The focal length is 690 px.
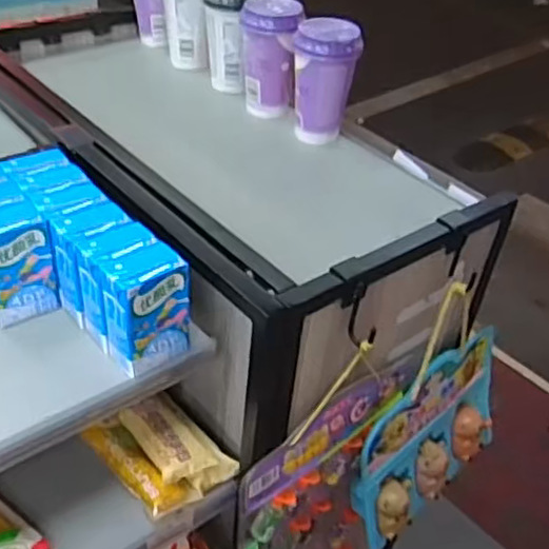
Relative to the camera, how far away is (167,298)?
0.607 m

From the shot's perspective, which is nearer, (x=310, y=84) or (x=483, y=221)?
(x=483, y=221)

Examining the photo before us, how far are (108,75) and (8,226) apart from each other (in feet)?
1.593

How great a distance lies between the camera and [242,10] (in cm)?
88.5

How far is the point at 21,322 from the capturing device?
0.687 metres

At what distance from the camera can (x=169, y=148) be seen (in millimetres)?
1016

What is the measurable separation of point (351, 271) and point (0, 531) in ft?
1.384

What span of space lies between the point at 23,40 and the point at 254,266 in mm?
643

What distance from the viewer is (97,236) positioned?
62.7cm

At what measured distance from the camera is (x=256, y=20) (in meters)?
0.878

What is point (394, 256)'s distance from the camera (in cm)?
65.0

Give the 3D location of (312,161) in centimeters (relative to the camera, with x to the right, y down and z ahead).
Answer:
(5.2, -15.3, 95.7)

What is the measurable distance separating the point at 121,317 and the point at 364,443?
325mm

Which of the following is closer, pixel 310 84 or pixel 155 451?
pixel 155 451

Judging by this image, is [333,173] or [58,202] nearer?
[58,202]

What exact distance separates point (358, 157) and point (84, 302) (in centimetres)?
43.7

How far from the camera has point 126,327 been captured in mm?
595

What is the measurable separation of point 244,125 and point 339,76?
19.4 cm

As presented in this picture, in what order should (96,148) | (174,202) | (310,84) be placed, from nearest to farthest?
(174,202) < (96,148) < (310,84)

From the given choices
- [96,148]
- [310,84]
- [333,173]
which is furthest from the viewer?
[333,173]

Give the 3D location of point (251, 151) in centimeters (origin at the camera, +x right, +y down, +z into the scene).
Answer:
(-3.3, -17.4, 99.2)

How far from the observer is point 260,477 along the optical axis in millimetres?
655

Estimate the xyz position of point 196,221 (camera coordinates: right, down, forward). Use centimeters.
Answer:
(-7.4, -5.0, 66.5)
